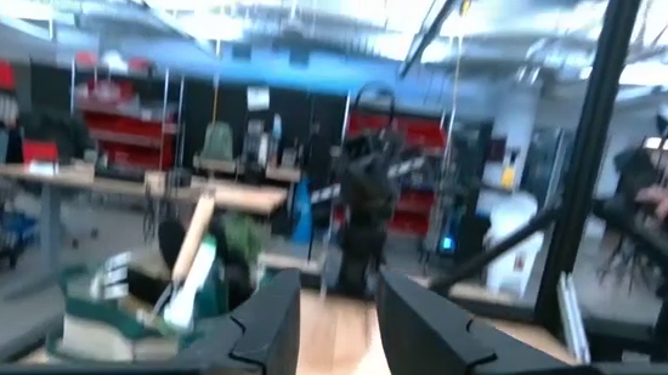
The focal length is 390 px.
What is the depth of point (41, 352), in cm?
44.7
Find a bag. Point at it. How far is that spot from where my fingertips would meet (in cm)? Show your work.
Where the fingertips would meet: at (341, 289), depth ≈ 11.0 cm
Bag: at (219, 138), depth ≈ 426.9 cm
Forward = object depth - fingertip depth = 426.9 - 11.0 = 415.9 cm
Right of the fingertips ≈ -93.7 cm
Down from the fingertips ≈ -90.7 cm
Distance = √(forward² + right² + down²) = √(415.9² + (-93.7)² + (-90.7)²) = 435.9 cm
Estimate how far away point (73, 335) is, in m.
0.278
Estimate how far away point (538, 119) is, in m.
3.981
